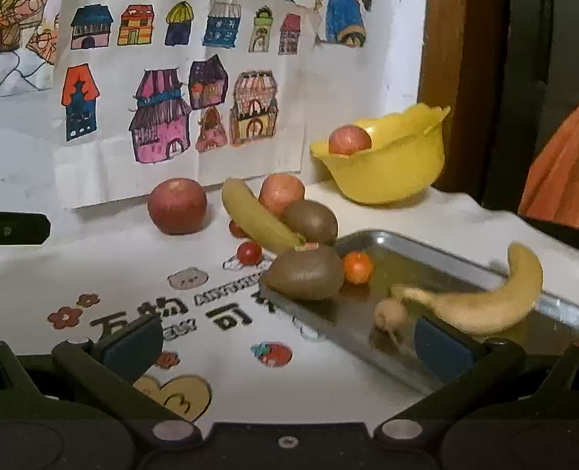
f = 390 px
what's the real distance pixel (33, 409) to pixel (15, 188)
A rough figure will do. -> Just about 38 cm.
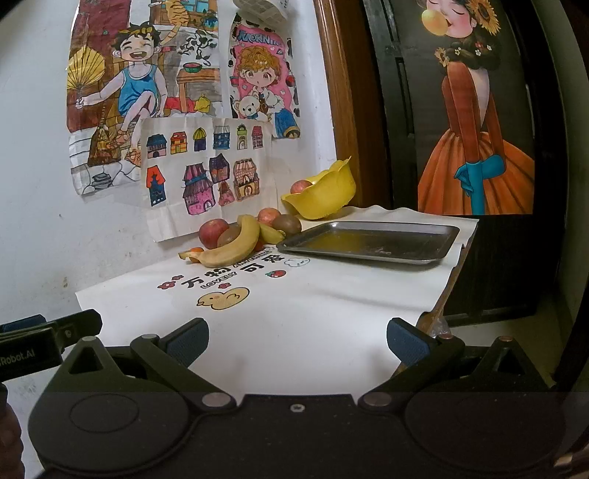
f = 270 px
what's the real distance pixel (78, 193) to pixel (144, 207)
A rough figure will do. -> Just about 14 cm.
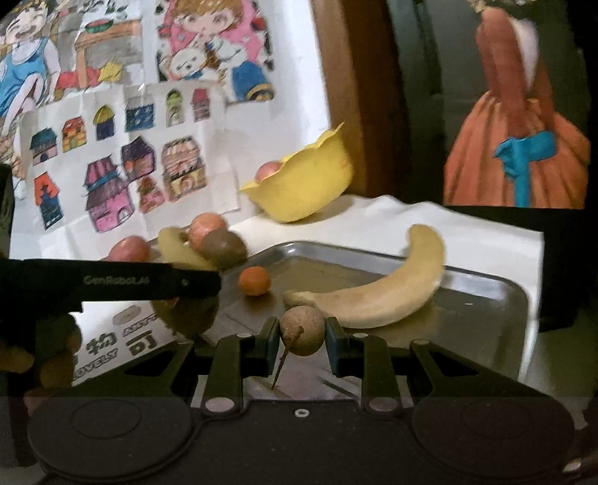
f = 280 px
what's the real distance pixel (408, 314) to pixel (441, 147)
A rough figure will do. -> Just about 64 cm.
